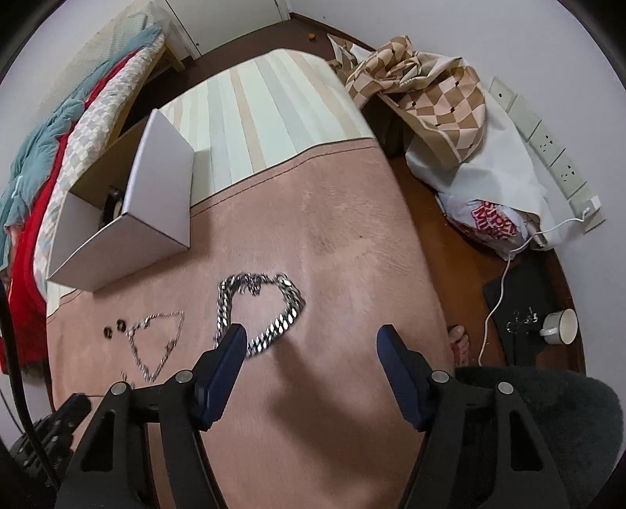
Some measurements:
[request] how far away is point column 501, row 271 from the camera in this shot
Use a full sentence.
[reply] The depth at point column 501, row 271 is 504 mm.
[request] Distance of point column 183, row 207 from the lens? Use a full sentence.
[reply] From where the picture was taken, point column 183, row 207 is about 182 mm away.
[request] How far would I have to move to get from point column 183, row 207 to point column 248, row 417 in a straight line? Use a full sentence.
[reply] The vector from point column 183, row 207 to point column 248, row 417 has a length of 172 mm.
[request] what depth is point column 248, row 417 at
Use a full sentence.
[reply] Point column 248, row 417 has a depth from the camera of 136 mm.
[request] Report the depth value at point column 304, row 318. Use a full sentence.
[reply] Measured from the camera, point column 304, row 318 is 148 mm away.
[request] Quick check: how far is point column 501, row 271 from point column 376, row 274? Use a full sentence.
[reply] The distance of point column 501, row 271 from point column 376, row 274 is about 597 mm.
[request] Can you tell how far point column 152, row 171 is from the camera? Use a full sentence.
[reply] From the look of it, point column 152, row 171 is 143 mm from the camera.
